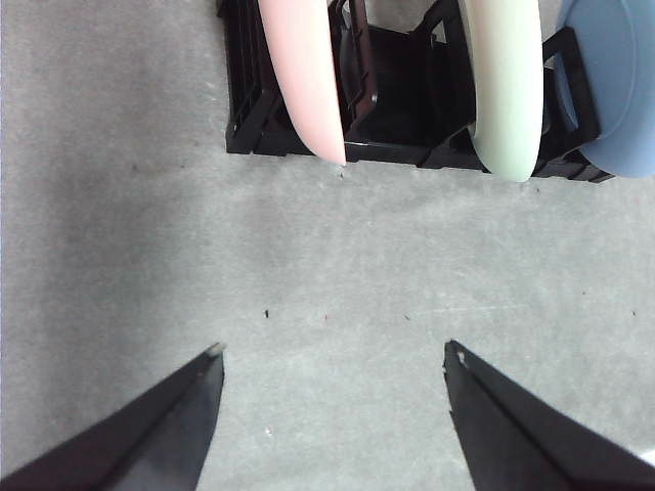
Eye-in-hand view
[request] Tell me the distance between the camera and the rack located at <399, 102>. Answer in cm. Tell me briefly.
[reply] The rack located at <399, 102> sits about 38.7 centimeters away.
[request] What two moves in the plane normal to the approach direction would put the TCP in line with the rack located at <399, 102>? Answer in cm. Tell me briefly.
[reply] 5.2 centimeters right and 4.7 centimeters up, then it's aligned.
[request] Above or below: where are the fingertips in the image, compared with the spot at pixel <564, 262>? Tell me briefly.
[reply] In the image, the fingertips are below the spot at pixel <564, 262>.
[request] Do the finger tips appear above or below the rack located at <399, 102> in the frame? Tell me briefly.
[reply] The finger tips appear below the rack located at <399, 102> in the frame.
